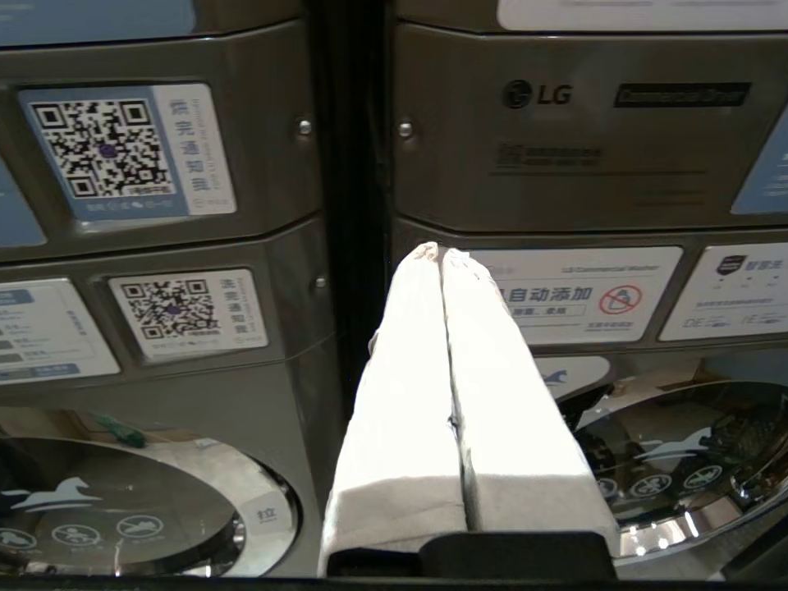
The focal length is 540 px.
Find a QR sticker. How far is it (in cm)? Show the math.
Pixel: (99, 132)
Opposite edges: (50, 151), (163, 146)
Span in pixels = sqrt((163 - 50)^2 + (151 - 146)^2) = 113 px
Actual span: about 6.1 cm
Distance = focal length * actual span / span in pixels = 540 * 6.1 / 113 = 29.2 cm
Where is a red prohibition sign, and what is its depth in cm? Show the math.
Pixel: (621, 298)
Opposite edges: (599, 305), (641, 294)
Span in pixels = sqrt((641 - 599)^2 + (305 - 294)^2) = 43 px
Actual span: about 3.3 cm
Distance = focal length * actual span / span in pixels = 540 * 3.3 / 43 = 41.4 cm
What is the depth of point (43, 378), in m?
0.42
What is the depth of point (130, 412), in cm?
47.7
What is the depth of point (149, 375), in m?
0.45
